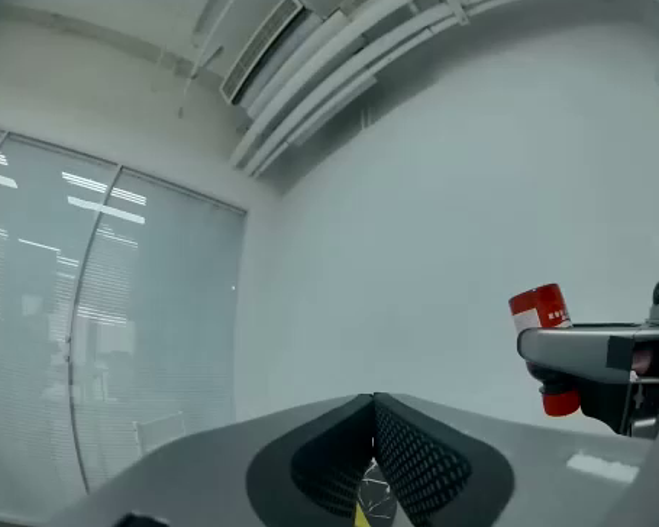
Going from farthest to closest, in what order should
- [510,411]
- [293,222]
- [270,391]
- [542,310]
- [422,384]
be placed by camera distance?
[293,222] > [270,391] > [422,384] > [510,411] > [542,310]

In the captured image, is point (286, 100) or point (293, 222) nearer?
point (286, 100)

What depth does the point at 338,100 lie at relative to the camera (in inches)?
50.97

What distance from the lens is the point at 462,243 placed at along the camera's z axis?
2.381 ft

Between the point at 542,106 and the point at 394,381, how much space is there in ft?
4.435

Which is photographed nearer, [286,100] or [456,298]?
[456,298]

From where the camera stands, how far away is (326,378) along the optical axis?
1.081 m

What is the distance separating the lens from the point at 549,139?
51.6cm

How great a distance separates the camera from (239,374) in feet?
4.914

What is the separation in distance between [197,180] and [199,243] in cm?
52.5

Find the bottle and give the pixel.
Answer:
[542, 309]

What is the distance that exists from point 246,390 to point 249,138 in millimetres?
1912

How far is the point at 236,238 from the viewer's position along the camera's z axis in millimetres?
1776

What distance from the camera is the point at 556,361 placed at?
0.082m

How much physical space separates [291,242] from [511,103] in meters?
1.594

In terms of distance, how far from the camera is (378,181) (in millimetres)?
1159

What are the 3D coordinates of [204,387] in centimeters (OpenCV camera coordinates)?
(-89.4, 82.3, 132.7)

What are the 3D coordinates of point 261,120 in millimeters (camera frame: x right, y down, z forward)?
(-525, -1033, 1474)
